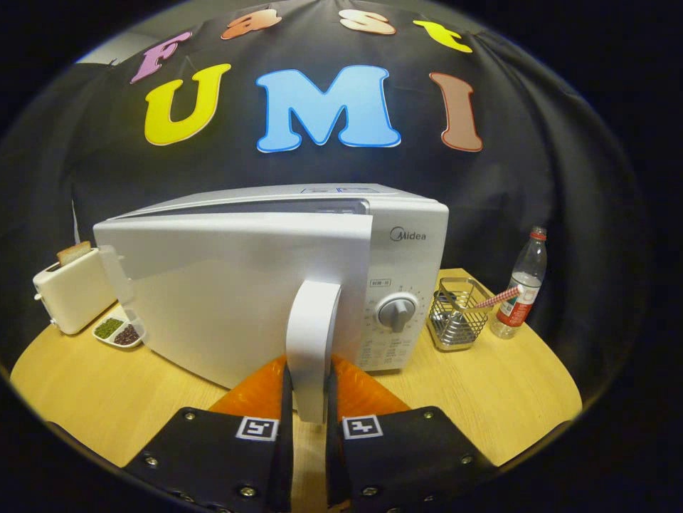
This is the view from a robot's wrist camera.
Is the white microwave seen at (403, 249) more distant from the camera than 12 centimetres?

Yes

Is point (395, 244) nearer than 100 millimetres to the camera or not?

No

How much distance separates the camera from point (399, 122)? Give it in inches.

Close to 18.6 inches.

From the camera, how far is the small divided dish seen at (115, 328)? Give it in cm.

27.9 centimetres from the camera.

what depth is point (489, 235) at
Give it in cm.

The depth is 56.4 centimetres.

